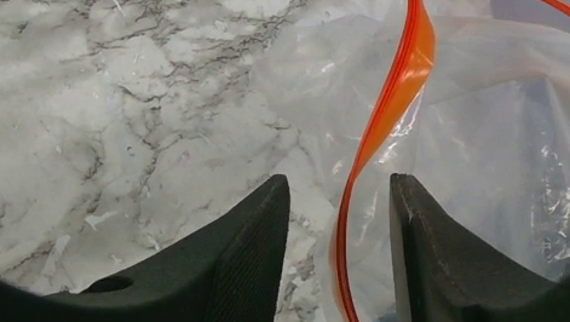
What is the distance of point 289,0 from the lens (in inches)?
17.08

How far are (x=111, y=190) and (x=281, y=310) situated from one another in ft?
0.508

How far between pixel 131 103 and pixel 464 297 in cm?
29.9

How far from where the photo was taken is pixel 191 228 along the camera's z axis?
1.165ft

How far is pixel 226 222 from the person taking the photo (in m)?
0.109

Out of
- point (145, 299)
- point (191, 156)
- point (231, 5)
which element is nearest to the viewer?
point (145, 299)

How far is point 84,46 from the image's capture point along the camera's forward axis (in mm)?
317

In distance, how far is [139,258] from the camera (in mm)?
330

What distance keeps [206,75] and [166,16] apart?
0.047 meters

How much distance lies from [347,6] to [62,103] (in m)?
0.279

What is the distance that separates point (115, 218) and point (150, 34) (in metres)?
0.117

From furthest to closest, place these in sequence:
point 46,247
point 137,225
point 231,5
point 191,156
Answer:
point 231,5, point 191,156, point 137,225, point 46,247

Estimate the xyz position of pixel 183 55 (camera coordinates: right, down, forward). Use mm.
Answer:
(-67, -71, 360)

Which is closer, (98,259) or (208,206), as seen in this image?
(98,259)

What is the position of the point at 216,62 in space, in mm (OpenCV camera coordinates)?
(-48, -70, 378)

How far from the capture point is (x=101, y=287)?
0.260 feet

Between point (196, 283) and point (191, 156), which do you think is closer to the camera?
point (196, 283)

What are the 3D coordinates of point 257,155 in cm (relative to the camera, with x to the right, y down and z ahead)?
(-1.9, -0.5, 39.6)

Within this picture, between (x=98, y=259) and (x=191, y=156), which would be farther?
(x=191, y=156)

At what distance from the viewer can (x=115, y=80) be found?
0.328 metres

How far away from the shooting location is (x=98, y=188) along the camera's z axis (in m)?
0.317

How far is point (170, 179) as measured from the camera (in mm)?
347

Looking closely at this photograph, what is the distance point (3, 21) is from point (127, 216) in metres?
0.124
